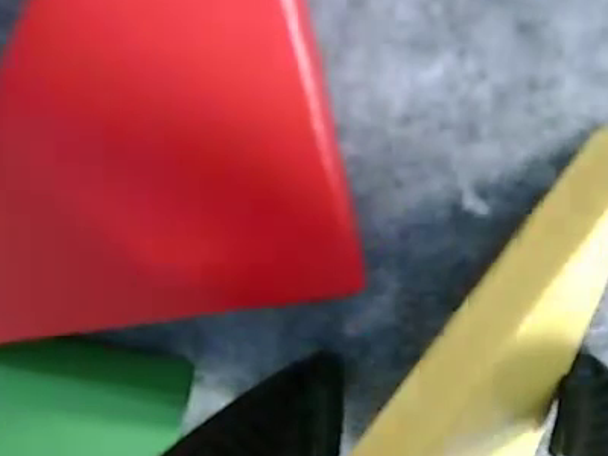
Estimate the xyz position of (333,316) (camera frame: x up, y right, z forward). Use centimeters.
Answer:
(-1.4, 0.5, 10.6)

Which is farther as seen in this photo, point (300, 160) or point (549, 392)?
point (549, 392)

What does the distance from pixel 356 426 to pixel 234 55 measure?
0.075 m

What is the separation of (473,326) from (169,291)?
40 mm

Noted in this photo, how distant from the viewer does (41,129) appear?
8.0cm

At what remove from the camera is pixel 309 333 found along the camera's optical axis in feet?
0.357

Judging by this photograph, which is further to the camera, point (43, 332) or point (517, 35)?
point (43, 332)

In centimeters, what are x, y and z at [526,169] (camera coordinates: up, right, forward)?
(0.8, 2.9, 8.8)

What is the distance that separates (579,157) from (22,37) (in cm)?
6.5

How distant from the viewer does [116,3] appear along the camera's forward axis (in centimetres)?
7.1

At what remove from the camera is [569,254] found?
0.083 metres

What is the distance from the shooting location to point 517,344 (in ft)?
0.281

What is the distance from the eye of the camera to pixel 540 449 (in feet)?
0.412

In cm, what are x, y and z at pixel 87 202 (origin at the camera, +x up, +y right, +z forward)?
(0.3, -2.6, 8.6)

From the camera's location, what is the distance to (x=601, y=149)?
8.3 cm

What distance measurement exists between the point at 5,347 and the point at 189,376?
0.086 ft

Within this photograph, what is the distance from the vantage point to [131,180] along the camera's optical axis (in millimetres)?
83

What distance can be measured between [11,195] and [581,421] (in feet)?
0.268

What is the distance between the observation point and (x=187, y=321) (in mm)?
109

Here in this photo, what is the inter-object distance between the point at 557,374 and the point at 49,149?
78 millimetres
